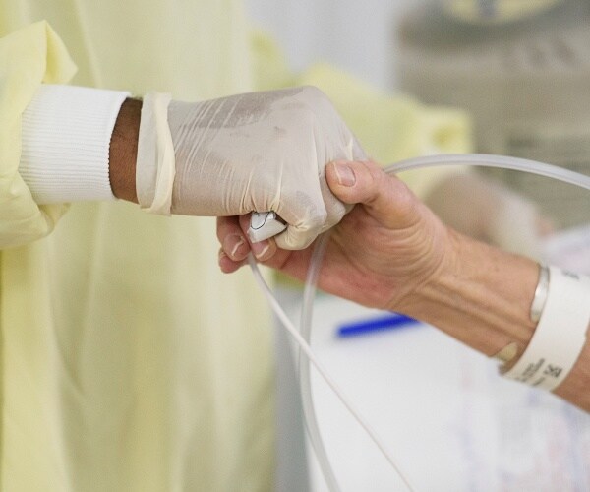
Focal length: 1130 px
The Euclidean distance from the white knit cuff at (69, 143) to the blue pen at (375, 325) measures 420 mm.
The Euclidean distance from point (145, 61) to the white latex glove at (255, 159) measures 202 mm.
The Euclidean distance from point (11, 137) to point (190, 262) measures 263 mm.
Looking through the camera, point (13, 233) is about 690 mm away.
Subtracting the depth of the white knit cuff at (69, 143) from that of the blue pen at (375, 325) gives 337 mm.
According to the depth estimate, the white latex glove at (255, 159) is 682 mm from the camera.
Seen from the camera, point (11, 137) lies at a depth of 661 mm.
